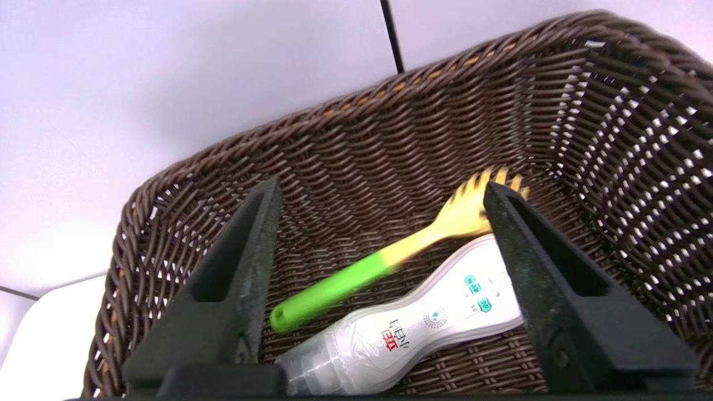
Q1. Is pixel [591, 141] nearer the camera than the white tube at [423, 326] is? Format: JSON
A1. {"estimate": false}

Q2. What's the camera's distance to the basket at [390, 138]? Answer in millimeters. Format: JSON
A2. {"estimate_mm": 218}

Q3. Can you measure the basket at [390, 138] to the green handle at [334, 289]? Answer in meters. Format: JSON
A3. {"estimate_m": 0.105}

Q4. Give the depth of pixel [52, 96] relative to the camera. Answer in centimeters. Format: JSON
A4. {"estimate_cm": 18.6}

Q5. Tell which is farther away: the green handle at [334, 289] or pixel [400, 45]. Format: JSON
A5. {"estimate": "green handle at [334, 289]"}

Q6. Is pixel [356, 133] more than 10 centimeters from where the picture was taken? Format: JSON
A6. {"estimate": true}

